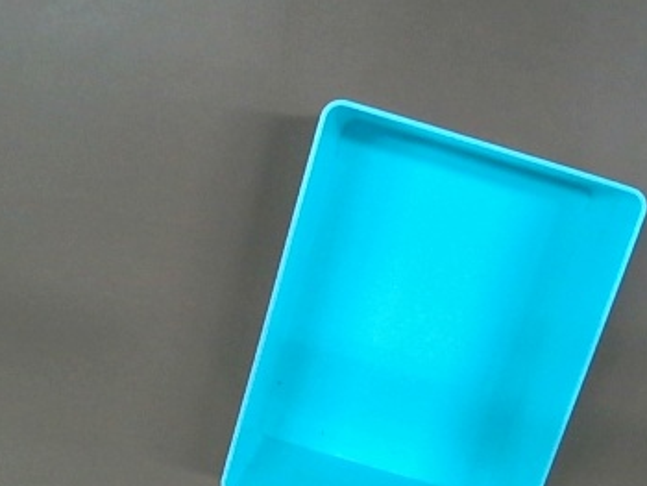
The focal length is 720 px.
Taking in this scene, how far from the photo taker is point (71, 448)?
2.222ft

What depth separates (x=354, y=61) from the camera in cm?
59.1

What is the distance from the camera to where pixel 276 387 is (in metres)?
0.641

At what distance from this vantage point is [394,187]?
602mm

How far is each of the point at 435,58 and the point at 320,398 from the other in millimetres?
311

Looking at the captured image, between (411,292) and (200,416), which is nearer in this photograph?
(411,292)

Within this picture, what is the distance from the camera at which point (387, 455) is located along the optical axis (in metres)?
0.647

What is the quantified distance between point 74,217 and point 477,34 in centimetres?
37.5

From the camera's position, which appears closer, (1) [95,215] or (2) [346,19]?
(2) [346,19]

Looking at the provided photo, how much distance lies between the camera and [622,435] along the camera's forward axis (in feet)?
2.045

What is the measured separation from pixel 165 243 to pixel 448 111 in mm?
267

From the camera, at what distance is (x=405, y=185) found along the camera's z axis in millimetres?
601

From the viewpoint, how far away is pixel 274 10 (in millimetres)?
590

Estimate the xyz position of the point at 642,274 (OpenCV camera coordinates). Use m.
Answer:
(0.275, 0.027, 0.597)

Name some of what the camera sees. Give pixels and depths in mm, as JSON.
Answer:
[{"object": "turquoise bin", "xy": [594, 328], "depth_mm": 507}]

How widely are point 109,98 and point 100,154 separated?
4.7cm

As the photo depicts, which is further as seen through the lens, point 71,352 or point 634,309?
point 71,352

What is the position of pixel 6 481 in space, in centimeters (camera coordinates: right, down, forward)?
(-29.9, 22.6, 69.0)
